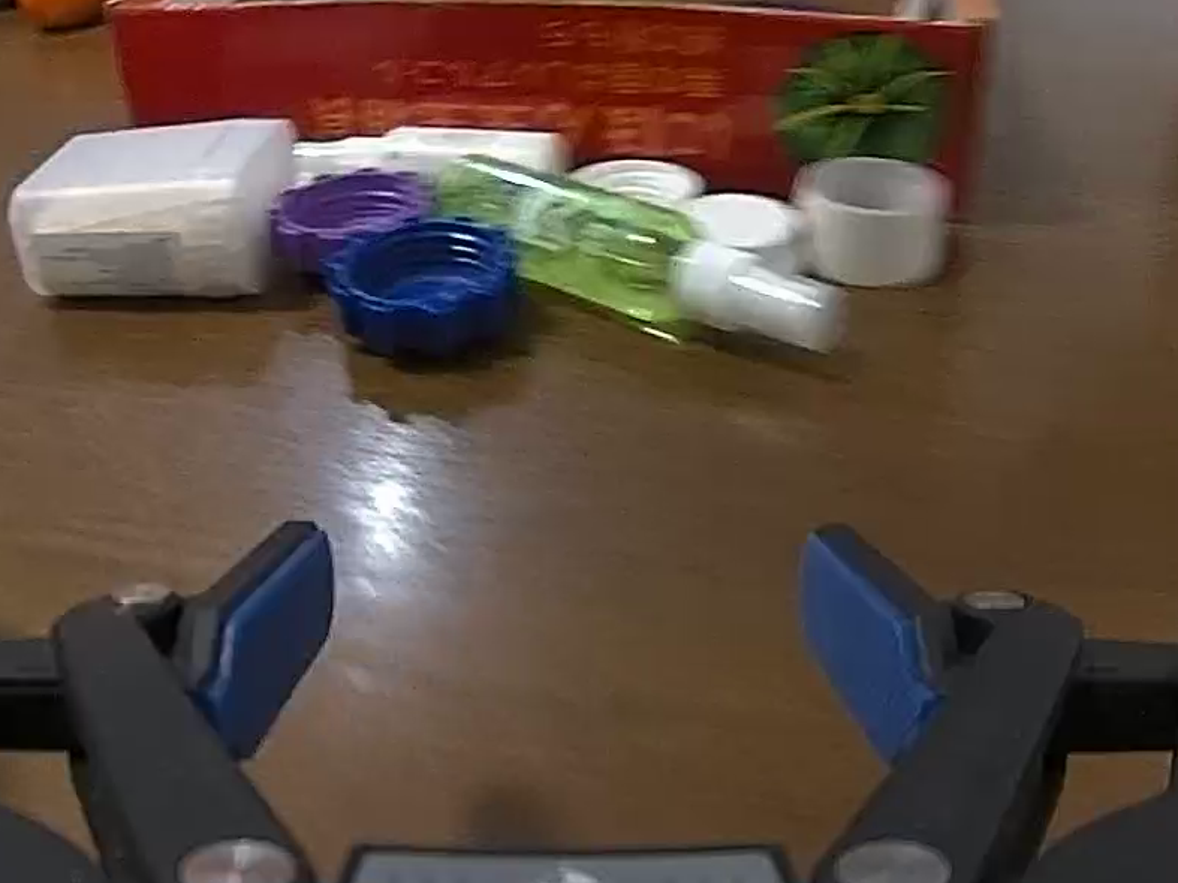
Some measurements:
2 centimeters of clearance, enough for the blue lid at x=430, y=286?
no
Give the 3D distance separating the green bottle at x=596, y=246 and the white plastic container at x=138, y=211. [centimeters]
13.9 centimeters
Please tell me the depth of the white plastic container at x=138, y=211 as seen from the camera. [centimeters]
32.0 centimeters
How far off is the blue lid at x=430, y=286 from whoever took this picture (centimeters)?
31.1 centimeters
